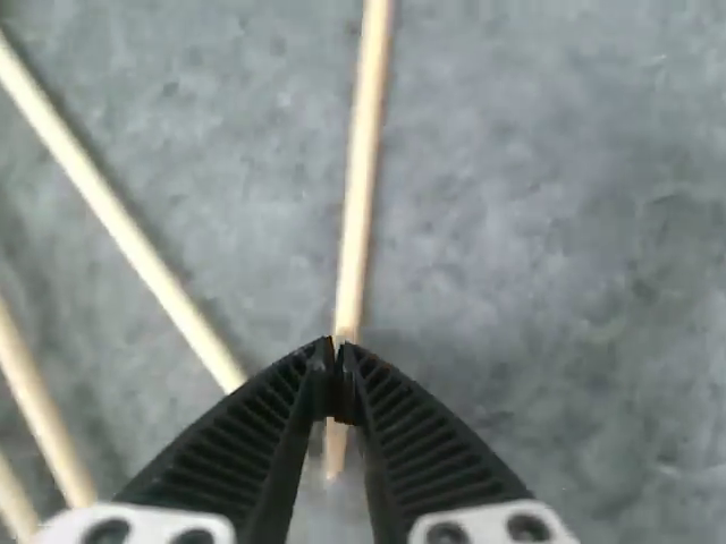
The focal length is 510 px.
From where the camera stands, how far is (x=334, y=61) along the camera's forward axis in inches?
5.47

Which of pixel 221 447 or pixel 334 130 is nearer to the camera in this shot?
pixel 221 447

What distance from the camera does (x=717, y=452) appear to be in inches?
5.56

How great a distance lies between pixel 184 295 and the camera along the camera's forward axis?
14.1 cm

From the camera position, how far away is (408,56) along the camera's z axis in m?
0.14

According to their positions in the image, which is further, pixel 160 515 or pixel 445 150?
pixel 445 150

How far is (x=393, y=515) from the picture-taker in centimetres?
8.0

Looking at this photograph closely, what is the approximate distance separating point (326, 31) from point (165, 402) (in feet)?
0.36

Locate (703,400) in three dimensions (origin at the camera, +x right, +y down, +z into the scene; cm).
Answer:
(9.4, 3.7, 14.1)

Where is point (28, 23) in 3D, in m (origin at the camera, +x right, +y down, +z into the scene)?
(-0.091, -0.067, 0.142)

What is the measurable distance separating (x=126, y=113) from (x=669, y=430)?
0.563 feet

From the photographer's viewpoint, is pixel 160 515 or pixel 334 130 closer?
pixel 160 515

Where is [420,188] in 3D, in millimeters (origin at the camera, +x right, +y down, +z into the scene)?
(17, -21, 138)

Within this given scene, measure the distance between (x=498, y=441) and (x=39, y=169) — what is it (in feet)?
0.48

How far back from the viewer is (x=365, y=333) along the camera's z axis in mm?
141

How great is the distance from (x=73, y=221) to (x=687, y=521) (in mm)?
190

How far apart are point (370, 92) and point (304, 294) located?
0.188 feet

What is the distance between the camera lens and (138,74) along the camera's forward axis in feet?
0.46

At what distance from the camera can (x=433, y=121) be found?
0.447ft

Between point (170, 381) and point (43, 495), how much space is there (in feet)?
0.16

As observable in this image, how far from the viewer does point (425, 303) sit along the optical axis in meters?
0.14
